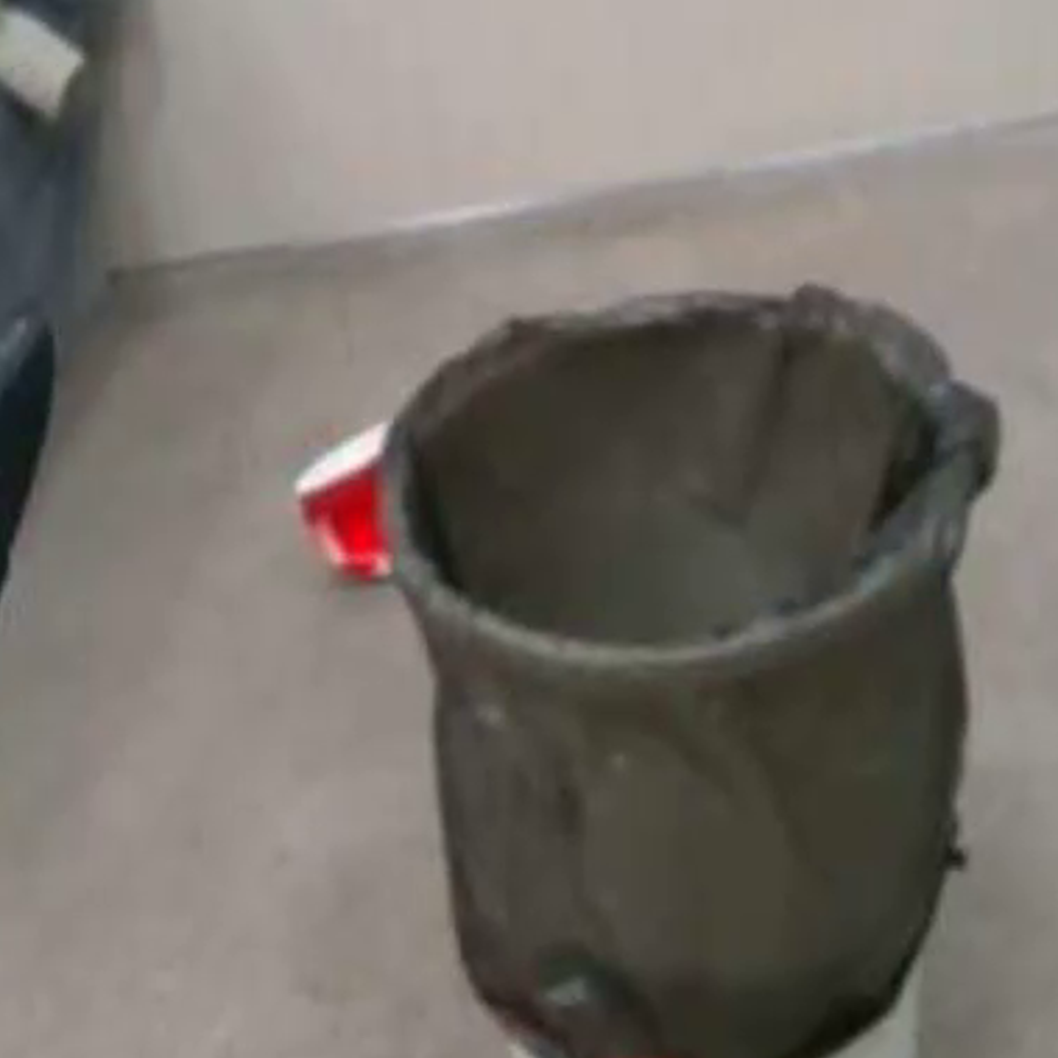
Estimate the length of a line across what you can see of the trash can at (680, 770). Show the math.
Actual size ~ 21.1 cm
Edges: (439, 786), (960, 752)
Size in pixels = sqrt((960 - 439)**2 + (786 - 752)**2) = 522 px
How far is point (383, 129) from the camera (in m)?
1.596
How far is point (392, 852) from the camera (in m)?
0.830
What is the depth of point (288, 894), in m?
0.815
